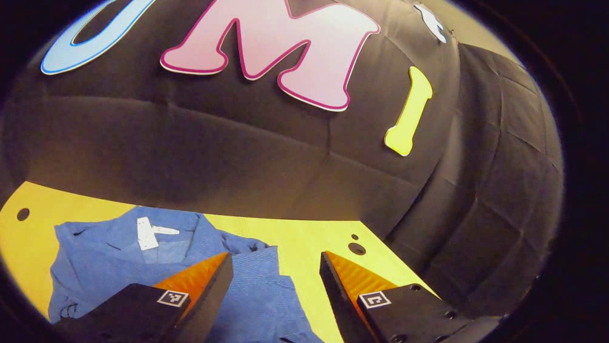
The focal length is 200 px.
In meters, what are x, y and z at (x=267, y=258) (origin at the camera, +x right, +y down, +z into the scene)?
(-0.063, 0.175, 0.307)

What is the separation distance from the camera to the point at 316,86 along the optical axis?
0.985 feet

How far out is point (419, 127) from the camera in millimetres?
471

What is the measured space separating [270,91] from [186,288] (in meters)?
0.31

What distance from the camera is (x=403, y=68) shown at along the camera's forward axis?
13.95 inches

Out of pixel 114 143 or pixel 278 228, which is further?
pixel 278 228

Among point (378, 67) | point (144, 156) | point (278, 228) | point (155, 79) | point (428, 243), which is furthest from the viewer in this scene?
point (428, 243)

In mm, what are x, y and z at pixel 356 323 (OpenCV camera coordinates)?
(27, 76, 59)

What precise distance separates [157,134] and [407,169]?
639mm

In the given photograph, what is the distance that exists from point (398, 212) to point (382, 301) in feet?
2.37

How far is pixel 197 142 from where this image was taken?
280 mm

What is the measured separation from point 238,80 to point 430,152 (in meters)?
0.62

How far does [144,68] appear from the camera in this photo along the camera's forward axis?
177mm

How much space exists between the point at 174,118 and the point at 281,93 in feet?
0.58

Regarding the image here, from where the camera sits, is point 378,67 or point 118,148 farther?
point 378,67

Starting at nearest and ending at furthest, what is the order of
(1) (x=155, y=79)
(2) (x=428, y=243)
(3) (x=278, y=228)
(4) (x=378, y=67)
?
(1) (x=155, y=79), (4) (x=378, y=67), (3) (x=278, y=228), (2) (x=428, y=243)

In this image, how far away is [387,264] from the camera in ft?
1.43

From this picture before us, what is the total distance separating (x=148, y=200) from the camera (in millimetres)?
290

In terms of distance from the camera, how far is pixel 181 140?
0.878ft

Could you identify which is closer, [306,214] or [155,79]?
[155,79]

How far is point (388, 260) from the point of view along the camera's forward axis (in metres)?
0.46

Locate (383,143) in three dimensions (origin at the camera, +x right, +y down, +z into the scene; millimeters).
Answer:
(194, -79, 444)

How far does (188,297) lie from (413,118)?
56.0 centimetres
